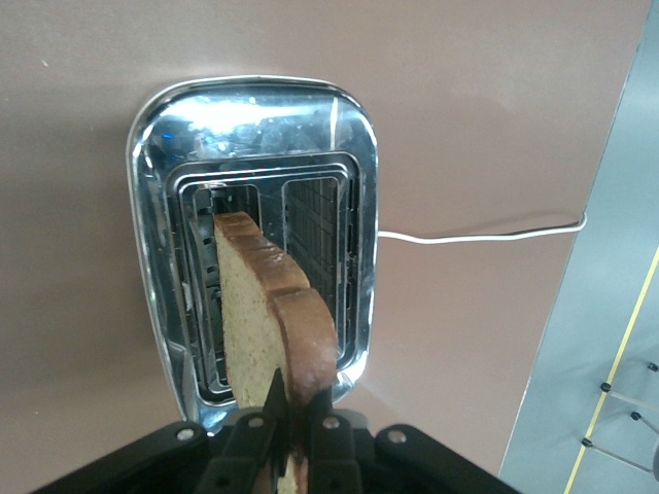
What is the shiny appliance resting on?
A brownish tabletop
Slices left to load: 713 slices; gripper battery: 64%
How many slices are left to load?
713 slices
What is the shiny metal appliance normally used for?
Toasting bread
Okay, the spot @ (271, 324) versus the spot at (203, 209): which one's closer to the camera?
Should be the spot @ (271, 324).
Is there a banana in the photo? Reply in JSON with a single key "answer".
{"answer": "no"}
